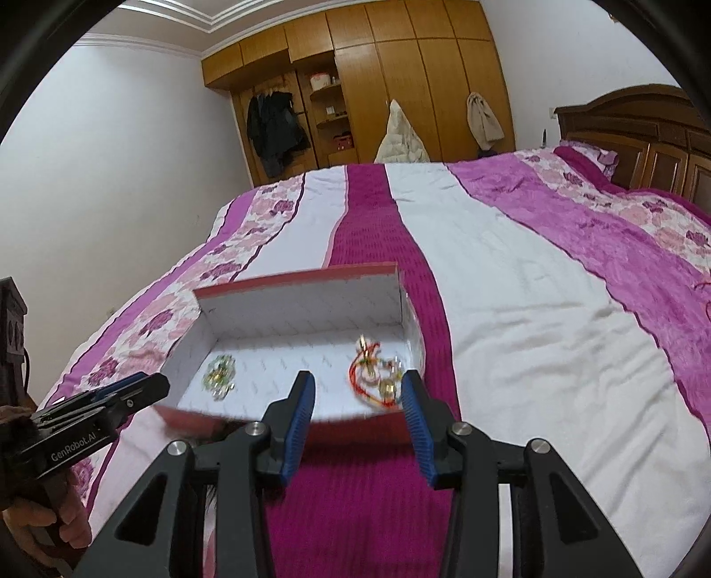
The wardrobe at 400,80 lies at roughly 71.1 inches from the camera.
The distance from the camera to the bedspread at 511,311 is 11.5 inches.
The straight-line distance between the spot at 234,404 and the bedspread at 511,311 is 13.1 inches.
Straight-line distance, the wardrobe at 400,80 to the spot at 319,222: 82.8 inches.
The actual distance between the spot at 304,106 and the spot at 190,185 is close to 60.8 inches.
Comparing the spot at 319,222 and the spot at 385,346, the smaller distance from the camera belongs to the spot at 385,346.
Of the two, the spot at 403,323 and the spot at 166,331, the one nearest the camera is the spot at 403,323.
